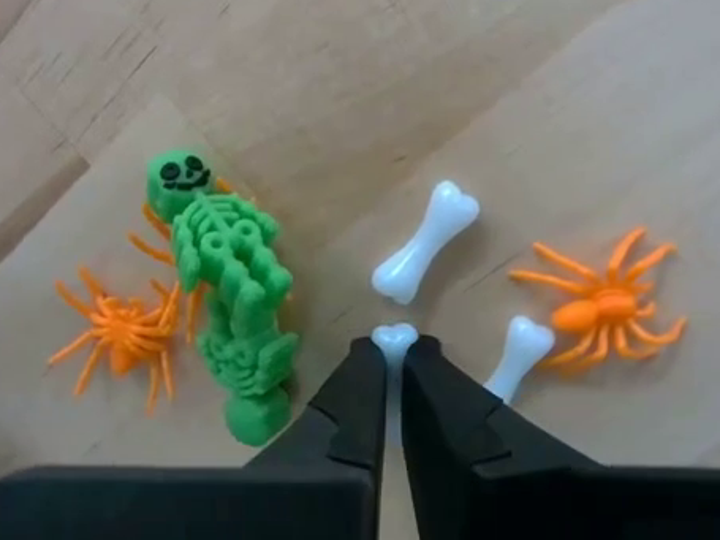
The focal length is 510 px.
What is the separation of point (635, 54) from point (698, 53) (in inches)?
0.41

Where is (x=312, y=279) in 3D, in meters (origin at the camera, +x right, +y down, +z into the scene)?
(-0.010, 0.002, 0.103)

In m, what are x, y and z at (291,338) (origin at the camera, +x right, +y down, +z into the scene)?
(-0.013, 0.013, 0.098)

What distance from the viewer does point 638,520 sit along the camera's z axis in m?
0.036

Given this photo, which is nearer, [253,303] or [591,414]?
[253,303]

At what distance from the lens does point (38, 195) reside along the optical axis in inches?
4.02

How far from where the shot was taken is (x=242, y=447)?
4.54 inches

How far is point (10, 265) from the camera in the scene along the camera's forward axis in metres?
0.107

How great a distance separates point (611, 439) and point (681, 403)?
0.051ft

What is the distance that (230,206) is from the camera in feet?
0.296

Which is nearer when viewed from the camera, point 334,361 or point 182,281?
point 182,281

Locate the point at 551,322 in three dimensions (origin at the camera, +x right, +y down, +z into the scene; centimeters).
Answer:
(3.8, 1.0, 10.3)

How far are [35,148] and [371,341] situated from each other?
0.252 ft

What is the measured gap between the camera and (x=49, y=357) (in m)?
0.112

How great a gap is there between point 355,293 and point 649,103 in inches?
2.49

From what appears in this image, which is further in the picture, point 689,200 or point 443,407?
point 689,200

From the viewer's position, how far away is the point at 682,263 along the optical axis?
9.8 centimetres

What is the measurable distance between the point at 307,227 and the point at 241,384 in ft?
0.108

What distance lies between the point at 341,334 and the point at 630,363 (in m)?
0.059

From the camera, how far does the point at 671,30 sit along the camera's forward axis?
8.8cm

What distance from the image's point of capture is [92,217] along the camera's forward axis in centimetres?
10.3
